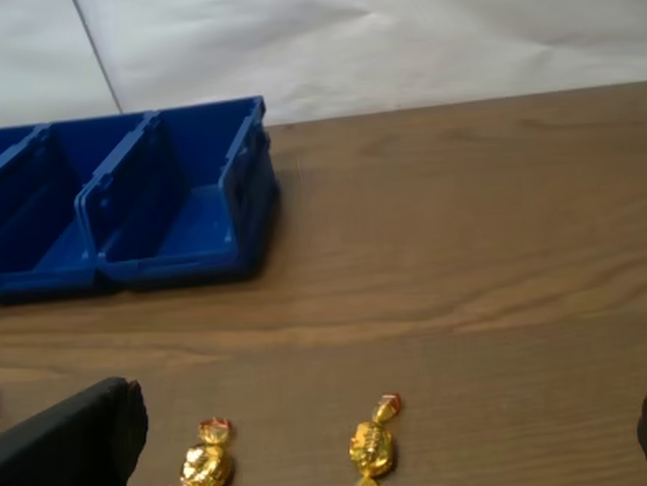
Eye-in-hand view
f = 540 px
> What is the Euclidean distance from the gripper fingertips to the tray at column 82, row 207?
0.326 m
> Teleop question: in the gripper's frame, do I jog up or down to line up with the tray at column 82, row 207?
down
